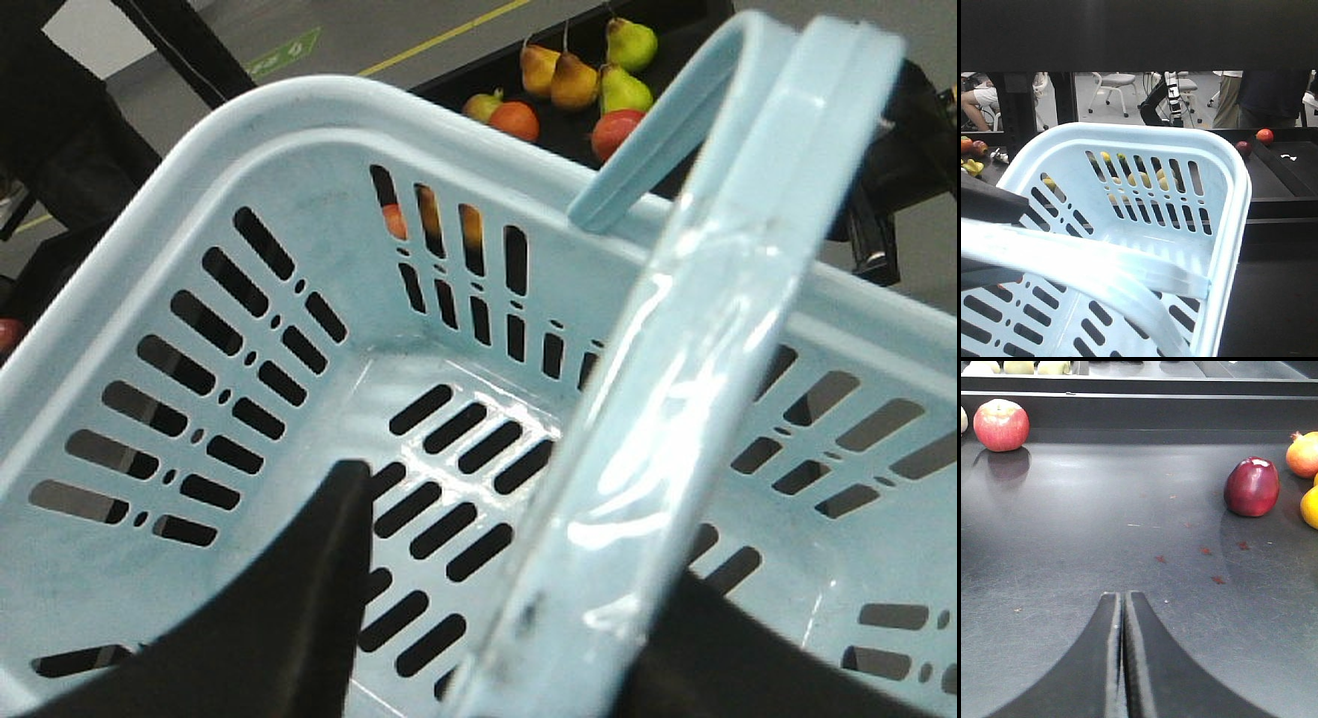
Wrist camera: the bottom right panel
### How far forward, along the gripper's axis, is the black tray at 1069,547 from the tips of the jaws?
34.8 centimeters in the pointing direction.

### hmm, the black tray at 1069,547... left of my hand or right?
Going by the photo, left.

